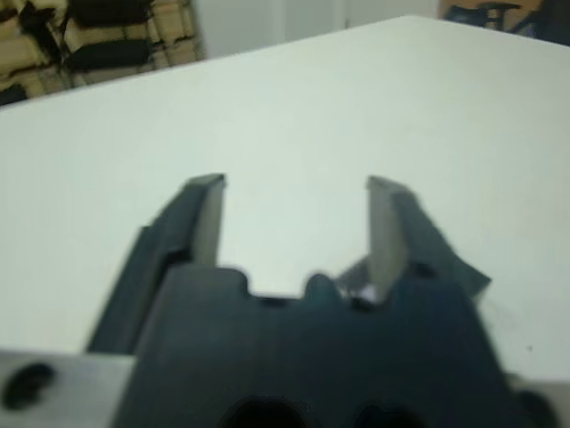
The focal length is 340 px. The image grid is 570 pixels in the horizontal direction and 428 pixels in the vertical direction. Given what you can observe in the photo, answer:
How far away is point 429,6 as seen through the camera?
1887mm

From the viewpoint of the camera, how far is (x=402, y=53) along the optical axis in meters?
0.596

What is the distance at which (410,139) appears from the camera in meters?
0.358

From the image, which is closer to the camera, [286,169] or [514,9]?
[286,169]

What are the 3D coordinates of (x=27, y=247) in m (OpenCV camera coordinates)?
(-0.195, 0.025, 0.260)

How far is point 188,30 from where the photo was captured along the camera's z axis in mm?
2317

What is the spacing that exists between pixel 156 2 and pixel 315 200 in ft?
8.044

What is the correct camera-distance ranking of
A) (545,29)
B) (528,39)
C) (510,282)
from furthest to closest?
1. (545,29)
2. (528,39)
3. (510,282)

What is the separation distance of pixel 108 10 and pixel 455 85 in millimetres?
2143

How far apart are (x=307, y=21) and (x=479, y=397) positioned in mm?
2888

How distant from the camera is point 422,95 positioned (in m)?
0.449

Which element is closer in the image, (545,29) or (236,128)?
(236,128)

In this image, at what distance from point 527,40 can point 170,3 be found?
2.235 meters

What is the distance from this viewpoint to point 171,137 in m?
0.385

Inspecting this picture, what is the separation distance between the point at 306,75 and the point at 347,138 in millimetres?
209

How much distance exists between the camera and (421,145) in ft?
1.142

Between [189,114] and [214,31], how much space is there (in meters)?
2.309

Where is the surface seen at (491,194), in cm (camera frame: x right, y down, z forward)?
(17.4, -1.6, 27.8)

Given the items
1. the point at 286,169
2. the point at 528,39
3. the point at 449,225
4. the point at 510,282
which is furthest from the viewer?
the point at 528,39

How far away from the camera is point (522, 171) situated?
30.0cm

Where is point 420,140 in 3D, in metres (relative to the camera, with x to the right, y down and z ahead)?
(0.144, -0.078, 0.355)

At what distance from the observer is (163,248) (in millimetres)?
77

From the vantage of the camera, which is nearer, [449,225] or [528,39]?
[449,225]
